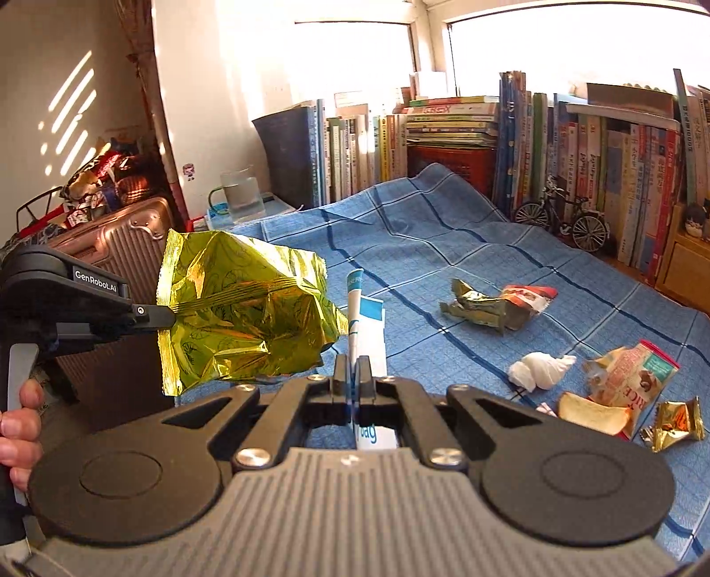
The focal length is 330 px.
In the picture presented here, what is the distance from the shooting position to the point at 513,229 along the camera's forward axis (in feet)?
1.69

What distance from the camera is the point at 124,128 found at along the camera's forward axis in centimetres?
107.9

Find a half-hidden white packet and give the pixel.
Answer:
[365,328]

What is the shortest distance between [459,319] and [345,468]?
0.31m

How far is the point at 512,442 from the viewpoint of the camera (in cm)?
5.6

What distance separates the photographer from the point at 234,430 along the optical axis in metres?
0.07

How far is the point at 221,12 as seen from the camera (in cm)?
53.6

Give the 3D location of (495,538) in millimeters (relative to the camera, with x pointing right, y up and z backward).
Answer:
(21, -37, -34)

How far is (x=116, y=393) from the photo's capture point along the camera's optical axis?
2.464 feet

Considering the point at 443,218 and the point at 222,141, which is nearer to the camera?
the point at 443,218

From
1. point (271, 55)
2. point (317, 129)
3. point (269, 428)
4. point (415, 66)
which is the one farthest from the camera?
point (415, 66)

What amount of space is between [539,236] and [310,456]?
0.55 meters

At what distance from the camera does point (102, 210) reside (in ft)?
2.76

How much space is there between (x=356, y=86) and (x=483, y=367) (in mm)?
807

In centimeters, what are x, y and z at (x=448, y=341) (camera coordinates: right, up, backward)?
(9.8, -5.9, -31.9)

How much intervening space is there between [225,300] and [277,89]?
66.0 cm

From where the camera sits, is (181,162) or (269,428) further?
(181,162)

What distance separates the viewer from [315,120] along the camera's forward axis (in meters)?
0.56
